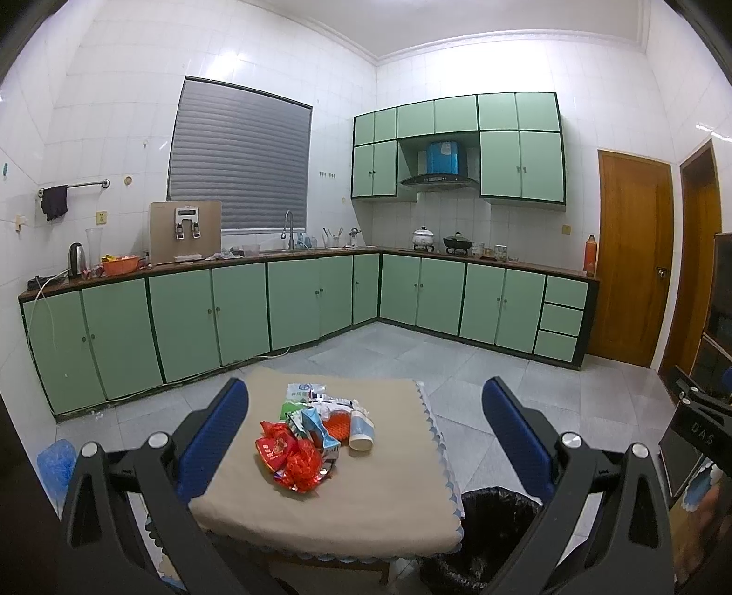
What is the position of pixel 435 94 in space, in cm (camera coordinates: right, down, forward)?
(85.3, -247.8, 278.9)

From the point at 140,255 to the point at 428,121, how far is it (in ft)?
9.46

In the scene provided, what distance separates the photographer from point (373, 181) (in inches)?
120.59

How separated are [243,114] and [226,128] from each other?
0.768ft

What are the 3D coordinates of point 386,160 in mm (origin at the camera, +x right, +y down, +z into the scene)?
(231, -1513, 2900)

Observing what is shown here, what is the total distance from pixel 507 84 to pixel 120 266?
3832mm

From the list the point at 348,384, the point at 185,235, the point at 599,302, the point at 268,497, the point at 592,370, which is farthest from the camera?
the point at 599,302

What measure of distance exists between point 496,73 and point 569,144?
119.0cm

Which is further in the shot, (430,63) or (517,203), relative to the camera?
(430,63)

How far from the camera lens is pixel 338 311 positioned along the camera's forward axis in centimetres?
265.0

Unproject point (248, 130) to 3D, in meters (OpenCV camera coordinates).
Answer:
(-1.057, -1.508, 2.113)

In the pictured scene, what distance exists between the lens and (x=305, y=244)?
9.316ft

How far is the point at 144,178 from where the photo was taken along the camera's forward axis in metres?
1.51

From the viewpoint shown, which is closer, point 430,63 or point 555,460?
point 555,460

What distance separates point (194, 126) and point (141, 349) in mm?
1748

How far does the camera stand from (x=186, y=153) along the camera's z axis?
1.73 meters

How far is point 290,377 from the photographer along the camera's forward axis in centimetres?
88.6

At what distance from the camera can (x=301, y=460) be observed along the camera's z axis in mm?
461

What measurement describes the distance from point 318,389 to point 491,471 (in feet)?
3.02

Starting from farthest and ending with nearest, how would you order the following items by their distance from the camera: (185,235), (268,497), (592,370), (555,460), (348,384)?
1. (592,370)
2. (185,235)
3. (348,384)
4. (268,497)
5. (555,460)

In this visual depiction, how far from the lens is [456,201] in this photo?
290.8 cm

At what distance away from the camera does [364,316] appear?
2.98 m
